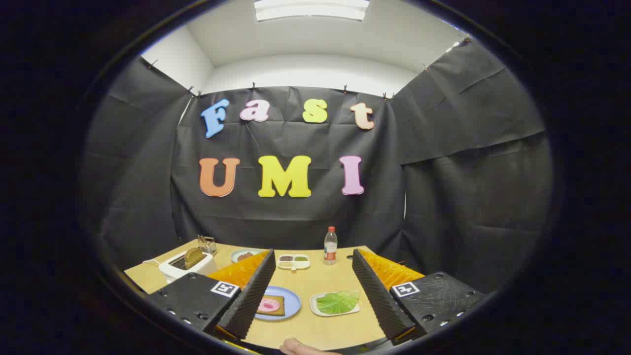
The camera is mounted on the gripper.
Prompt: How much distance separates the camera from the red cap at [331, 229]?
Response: Estimated at 71.0 cm.

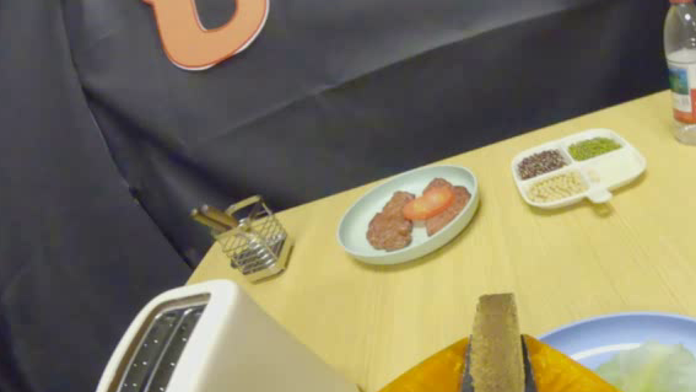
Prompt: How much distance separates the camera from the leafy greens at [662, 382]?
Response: Estimated at 15.6 cm.

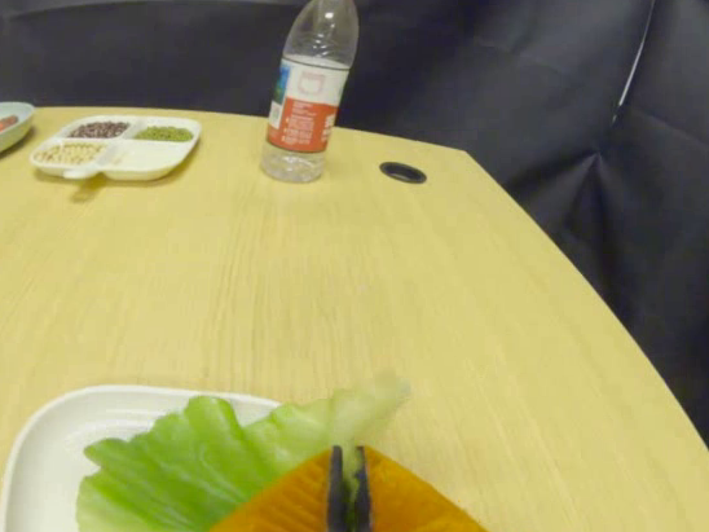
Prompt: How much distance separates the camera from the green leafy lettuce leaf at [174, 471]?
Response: Estimated at 13.3 cm.

